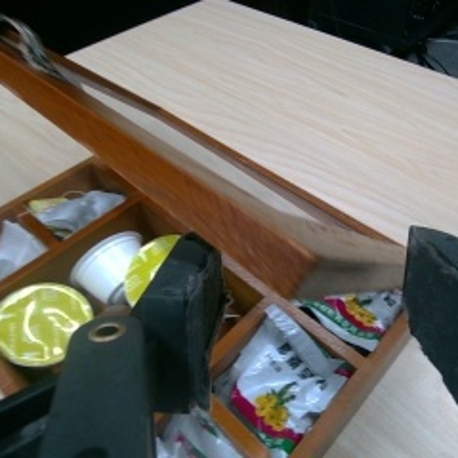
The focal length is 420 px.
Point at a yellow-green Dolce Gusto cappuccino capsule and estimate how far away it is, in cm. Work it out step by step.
Location: (35, 319)
Endpoints: (11, 359), (64, 284)
Size in pixels = sqrt((64 - 11)^2 + (359 - 284)^2) = 92 px
True size: about 5.1 cm
Distance from the camera = focal length * true size / size in pixels = 420 * 5.1 / 92 = 23.3 cm
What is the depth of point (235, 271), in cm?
23.8
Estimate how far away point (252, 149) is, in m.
0.403
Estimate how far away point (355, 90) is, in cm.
47.1
